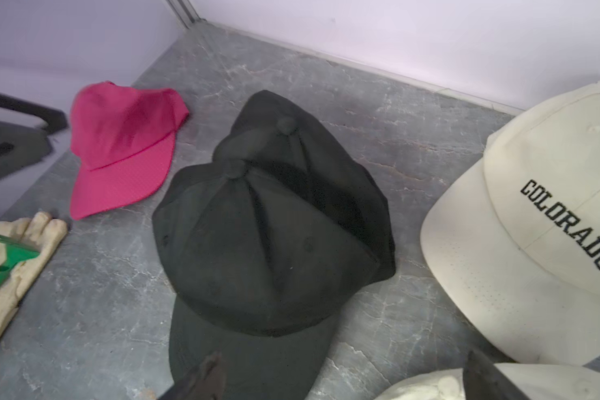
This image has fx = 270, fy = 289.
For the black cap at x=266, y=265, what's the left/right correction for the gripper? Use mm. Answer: 45 mm to the left
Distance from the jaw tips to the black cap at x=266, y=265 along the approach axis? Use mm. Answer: around 69 mm
